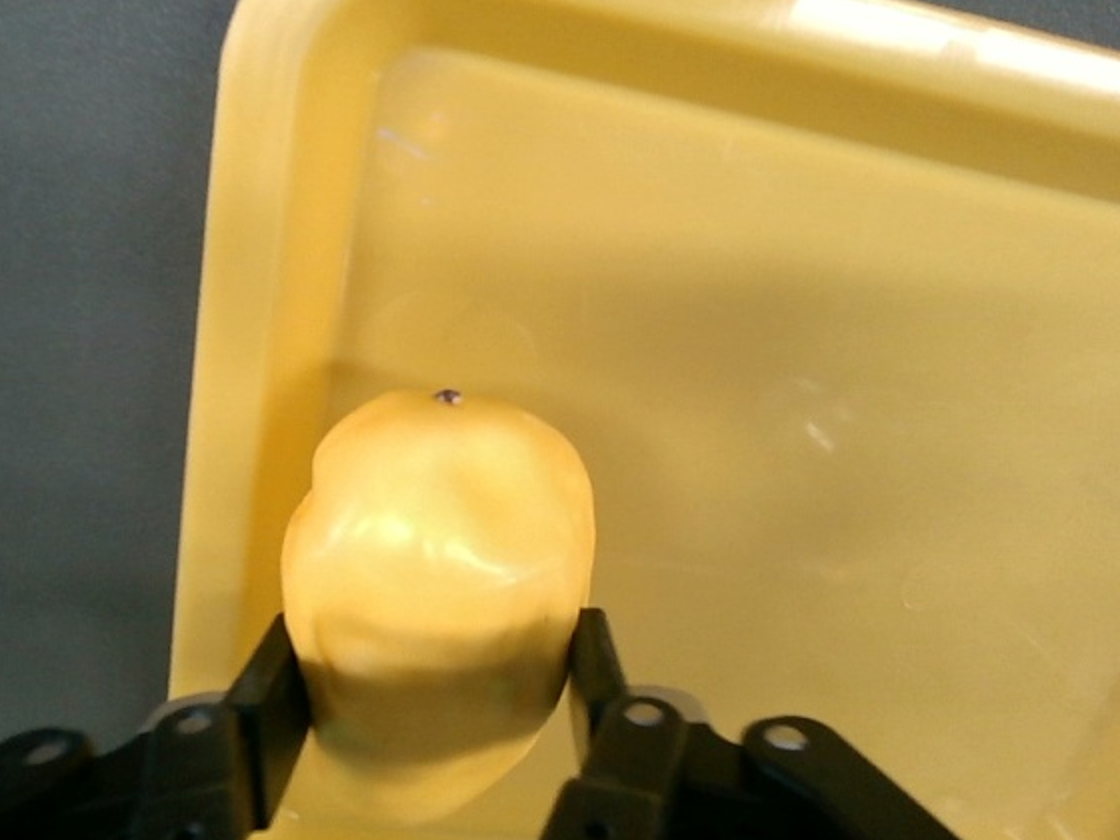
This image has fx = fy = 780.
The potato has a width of 5.4 cm.
